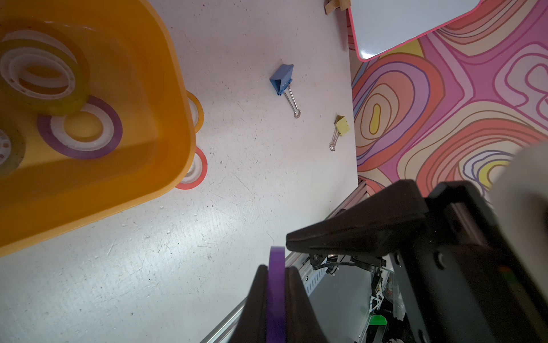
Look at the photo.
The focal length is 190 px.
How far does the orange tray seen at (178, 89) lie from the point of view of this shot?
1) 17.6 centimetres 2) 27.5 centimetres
1) 17.6 centimetres
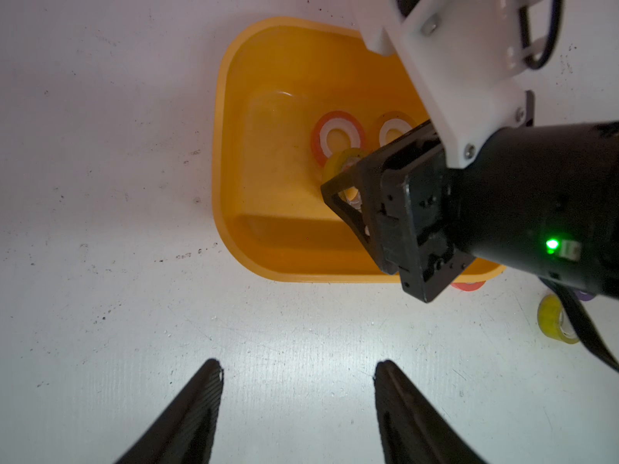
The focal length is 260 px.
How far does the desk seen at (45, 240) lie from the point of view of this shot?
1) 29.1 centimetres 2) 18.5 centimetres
2) 18.5 centimetres
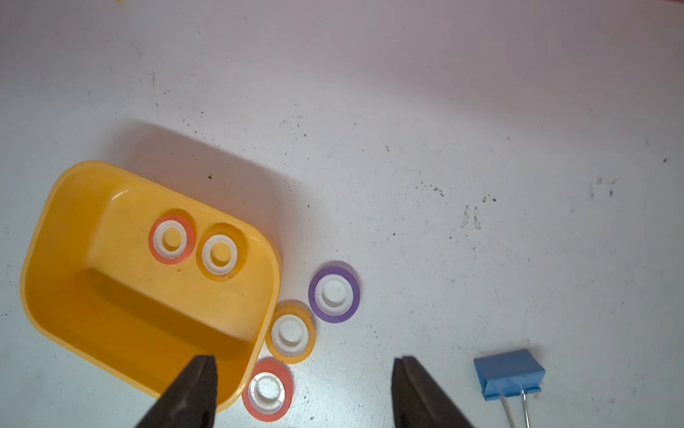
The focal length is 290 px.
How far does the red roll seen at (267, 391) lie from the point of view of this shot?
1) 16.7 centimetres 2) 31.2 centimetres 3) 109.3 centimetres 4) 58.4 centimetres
2) 31.2 centimetres
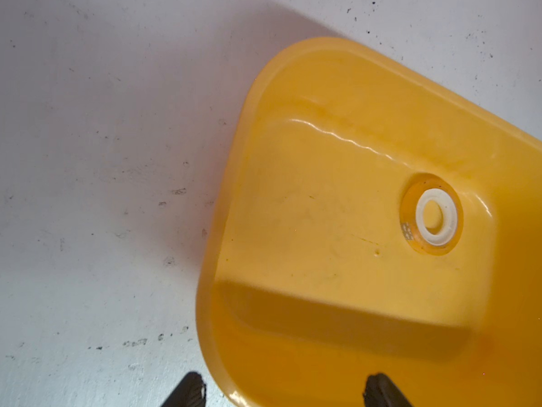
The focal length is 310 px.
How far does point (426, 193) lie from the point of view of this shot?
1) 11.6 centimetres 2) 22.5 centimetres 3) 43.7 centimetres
2) 22.5 centimetres
